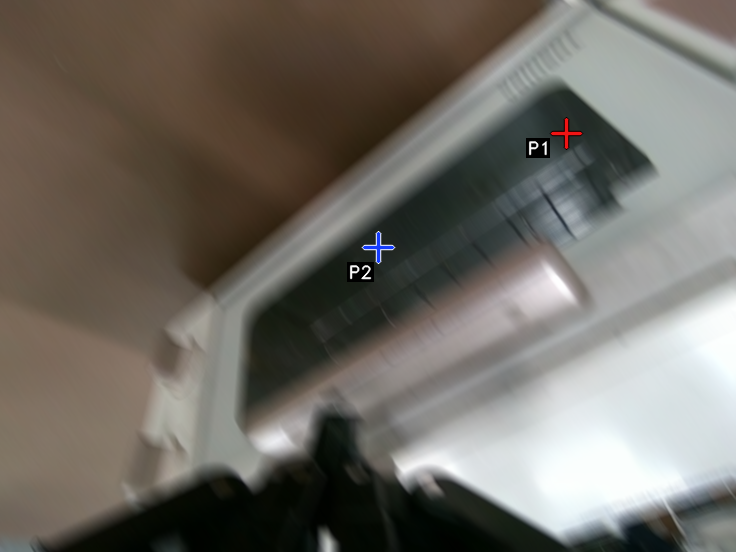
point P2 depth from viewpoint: 10 in
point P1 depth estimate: 7 in
